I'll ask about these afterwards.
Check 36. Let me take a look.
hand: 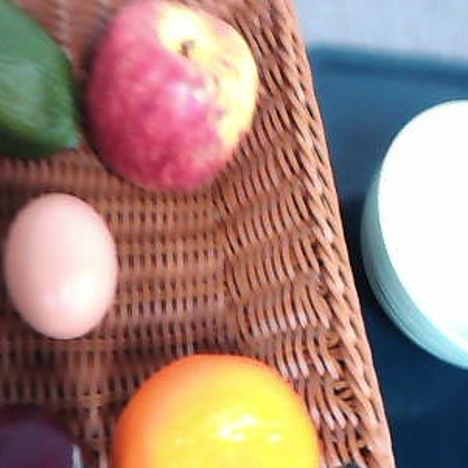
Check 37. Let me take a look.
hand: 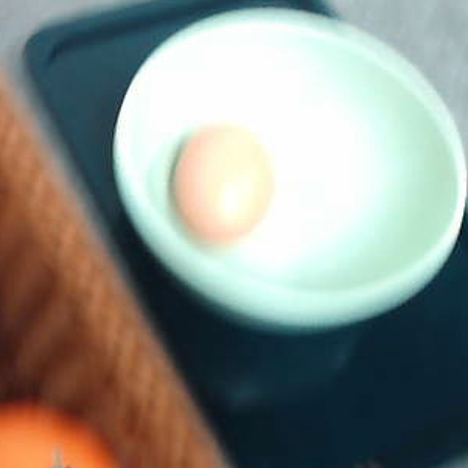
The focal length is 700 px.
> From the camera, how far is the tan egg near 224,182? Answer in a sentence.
The distance between the lens and the tan egg near 224,182 is 29.5 centimeters.
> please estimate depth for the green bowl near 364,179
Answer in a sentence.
The distance from the camera to the green bowl near 364,179 comes out to 32.4 centimeters.
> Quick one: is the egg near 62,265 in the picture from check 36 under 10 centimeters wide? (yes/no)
yes
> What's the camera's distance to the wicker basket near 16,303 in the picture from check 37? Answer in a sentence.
The depth of the wicker basket near 16,303 in the picture from check 37 is 26.3 centimeters.
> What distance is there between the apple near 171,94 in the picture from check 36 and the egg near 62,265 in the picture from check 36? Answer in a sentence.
Going straight from the apple near 171,94 in the picture from check 36 to the egg near 62,265 in the picture from check 36 covers 7.8 centimeters.
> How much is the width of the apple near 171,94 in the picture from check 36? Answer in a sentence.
A grasp on the apple near 171,94 in the picture from check 36 requires a jaw opening of about 6.9 centimeters.
